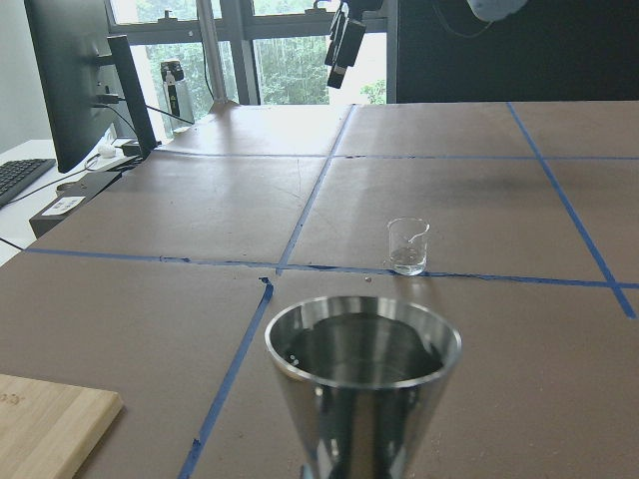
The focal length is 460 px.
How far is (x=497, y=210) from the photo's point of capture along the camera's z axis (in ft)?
2.334

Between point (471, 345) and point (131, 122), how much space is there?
3.374ft

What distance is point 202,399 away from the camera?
431 millimetres

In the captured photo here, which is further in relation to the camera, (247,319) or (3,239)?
(3,239)

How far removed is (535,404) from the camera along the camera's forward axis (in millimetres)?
402

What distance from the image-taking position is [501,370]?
438 mm

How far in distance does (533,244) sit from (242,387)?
1.388ft

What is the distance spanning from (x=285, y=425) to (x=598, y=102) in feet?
3.805

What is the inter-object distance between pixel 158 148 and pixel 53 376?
0.706 meters

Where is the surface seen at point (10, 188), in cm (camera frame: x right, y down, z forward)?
(-75.7, -13.2, 113.1)

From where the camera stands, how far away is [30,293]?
59.5 centimetres

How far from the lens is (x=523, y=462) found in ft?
1.172

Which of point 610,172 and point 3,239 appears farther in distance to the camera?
point 3,239

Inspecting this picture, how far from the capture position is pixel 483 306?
20.42 inches

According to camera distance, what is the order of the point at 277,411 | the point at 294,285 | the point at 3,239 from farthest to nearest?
the point at 3,239, the point at 294,285, the point at 277,411

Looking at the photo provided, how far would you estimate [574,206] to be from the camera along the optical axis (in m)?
0.703

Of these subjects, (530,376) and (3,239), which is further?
(3,239)

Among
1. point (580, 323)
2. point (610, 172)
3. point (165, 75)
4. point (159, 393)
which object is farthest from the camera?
point (165, 75)

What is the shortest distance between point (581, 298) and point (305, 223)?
0.382 m

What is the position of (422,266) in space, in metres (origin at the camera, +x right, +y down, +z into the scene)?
(0.130, 0.031, 0.587)

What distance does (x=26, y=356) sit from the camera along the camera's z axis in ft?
1.624

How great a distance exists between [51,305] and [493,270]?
1.796 ft

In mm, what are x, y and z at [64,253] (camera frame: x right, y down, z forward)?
(-373, 17, 676)
